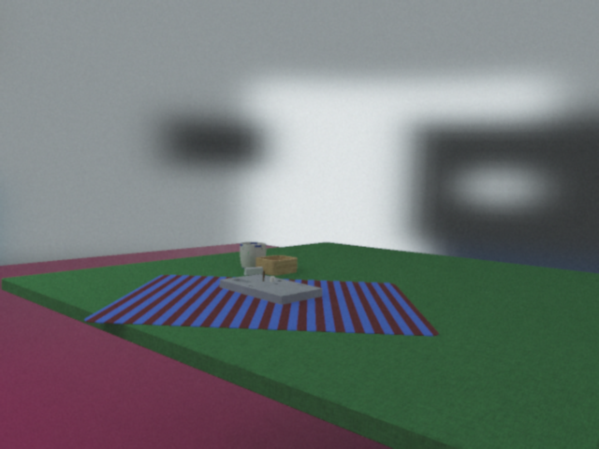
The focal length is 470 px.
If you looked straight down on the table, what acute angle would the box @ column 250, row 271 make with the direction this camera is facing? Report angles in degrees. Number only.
53

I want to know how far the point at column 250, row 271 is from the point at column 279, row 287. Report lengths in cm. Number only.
25.2

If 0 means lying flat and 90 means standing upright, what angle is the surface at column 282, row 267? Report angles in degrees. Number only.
90

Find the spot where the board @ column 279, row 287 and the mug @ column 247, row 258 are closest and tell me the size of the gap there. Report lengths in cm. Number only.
17.5

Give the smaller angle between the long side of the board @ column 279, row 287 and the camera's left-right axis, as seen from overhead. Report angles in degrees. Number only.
45

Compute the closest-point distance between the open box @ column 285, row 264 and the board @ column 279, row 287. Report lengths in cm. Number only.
9.5

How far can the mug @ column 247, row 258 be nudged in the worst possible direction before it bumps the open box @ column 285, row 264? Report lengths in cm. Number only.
1.5

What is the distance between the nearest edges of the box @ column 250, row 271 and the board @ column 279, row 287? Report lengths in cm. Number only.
8.6

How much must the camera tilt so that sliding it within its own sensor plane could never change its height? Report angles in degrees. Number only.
86

